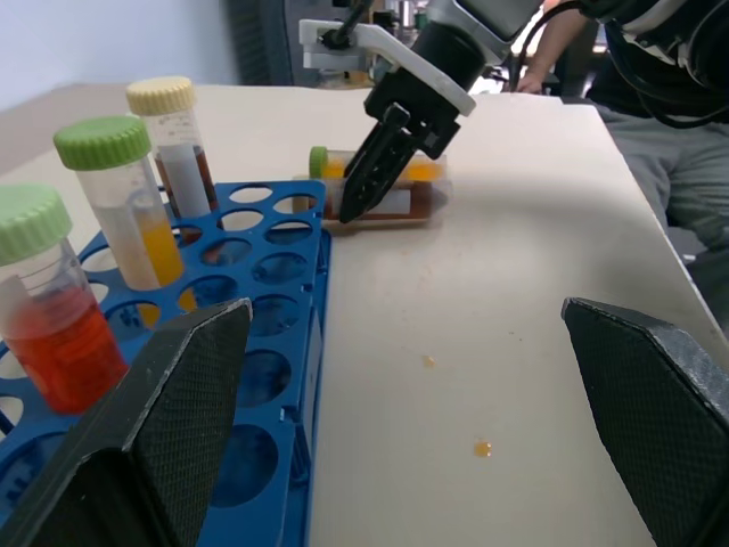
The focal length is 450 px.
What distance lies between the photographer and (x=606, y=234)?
325 mm

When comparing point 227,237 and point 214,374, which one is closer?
point 214,374

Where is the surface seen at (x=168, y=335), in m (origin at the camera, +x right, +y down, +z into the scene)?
(-0.032, 0.010, 0.073)

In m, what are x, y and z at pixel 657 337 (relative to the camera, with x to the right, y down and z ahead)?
(0.047, 0.010, 0.071)

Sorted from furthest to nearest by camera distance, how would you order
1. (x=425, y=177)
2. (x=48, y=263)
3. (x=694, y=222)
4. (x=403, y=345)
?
(x=694, y=222) → (x=425, y=177) → (x=403, y=345) → (x=48, y=263)

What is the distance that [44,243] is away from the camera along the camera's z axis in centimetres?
12.9

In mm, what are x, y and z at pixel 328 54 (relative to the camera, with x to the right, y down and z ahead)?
(-22, -130, 263)

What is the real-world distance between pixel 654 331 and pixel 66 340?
16.4 cm

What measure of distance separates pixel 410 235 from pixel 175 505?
0.279m

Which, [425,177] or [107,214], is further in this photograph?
[425,177]

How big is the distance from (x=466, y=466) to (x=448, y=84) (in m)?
0.209

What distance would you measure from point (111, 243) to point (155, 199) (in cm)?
2.9

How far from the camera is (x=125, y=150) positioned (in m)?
0.178

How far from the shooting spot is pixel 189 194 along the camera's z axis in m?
0.263

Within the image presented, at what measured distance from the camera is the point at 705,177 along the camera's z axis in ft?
3.013

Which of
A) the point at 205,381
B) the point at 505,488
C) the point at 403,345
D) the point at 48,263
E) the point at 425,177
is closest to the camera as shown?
the point at 205,381

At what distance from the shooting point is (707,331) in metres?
0.246

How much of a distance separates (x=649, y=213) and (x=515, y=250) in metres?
0.126

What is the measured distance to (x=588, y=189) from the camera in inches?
15.05

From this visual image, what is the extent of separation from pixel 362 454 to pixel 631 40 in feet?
1.018

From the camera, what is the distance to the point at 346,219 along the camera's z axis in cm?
32.2

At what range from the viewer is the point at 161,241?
0.687ft
